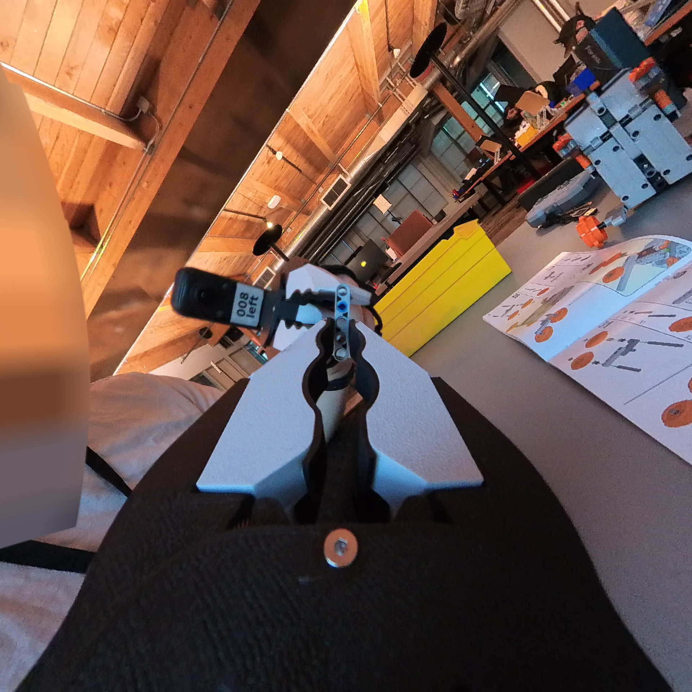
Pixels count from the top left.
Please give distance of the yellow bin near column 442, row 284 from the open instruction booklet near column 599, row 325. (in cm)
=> Straight line: 27.9 centimeters.
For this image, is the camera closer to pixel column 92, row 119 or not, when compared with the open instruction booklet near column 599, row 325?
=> No
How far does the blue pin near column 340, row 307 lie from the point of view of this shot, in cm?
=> Roughly 14.7 centimeters.
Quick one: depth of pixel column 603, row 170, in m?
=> It's 0.307 meters away.
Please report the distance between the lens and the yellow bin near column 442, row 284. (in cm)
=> Maybe 48.9 centimeters.
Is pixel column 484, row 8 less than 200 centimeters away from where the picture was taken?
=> No
